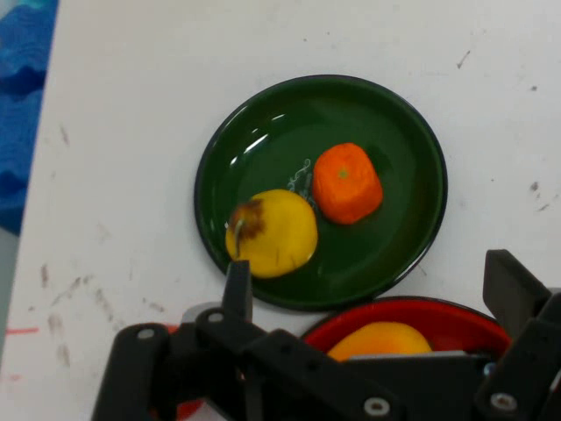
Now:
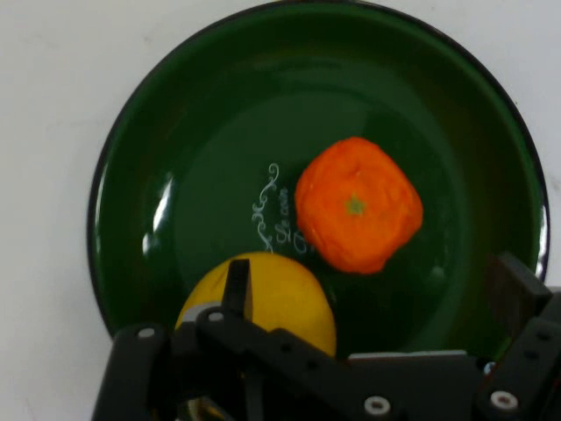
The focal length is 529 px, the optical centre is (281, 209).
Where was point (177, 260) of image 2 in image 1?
[239, 199]
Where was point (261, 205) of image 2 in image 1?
[295, 179]
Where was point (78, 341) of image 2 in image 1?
[171, 233]
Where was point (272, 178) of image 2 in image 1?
[304, 166]
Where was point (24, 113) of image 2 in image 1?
[175, 108]
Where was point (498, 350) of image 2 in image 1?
[403, 267]
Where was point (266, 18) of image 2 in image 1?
[321, 80]
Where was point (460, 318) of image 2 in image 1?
[390, 255]
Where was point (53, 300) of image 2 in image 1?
[163, 209]
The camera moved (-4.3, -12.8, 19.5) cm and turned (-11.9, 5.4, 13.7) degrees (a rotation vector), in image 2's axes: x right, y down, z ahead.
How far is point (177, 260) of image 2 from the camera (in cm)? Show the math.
Match in image 1: (239, 199)
Lens distortion: small
Without the rotation = (239, 199) rotated by (11.9, -5.4, -13.7) degrees = (172, 104)
Parallax in y = 104 - 260 = -156 px
Pixels from centre = 104 - 209 = -105 px
Depth = (focal length * move down - pixels from centre * move ahead) / parallax = (529 * (-12.8) - (-105) * 19.5) / (-156) = (-6771.2 - (-2047.5)) / (-156) = -4723.7 / (-156) = 30.3 cm
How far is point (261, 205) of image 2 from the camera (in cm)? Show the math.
Match in image 1: (295, 179)
Lens distortion: small
Without the rotation = (295, 179) rotated by (11.9, -5.4, -13.7) degrees = (224, 70)
Parallax in y = 70 - 205 = -135 px
Pixels from centre = 70 - 209 = -139 px
Depth = (focal length * move down - pixels from centre * move ahead) / parallax = (529 * (-12.8) - (-139) * 19.5) / (-135) = (-6771.2 - (-2710.5)) / (-135) = -4060.7 / (-135) = 30.1 cm
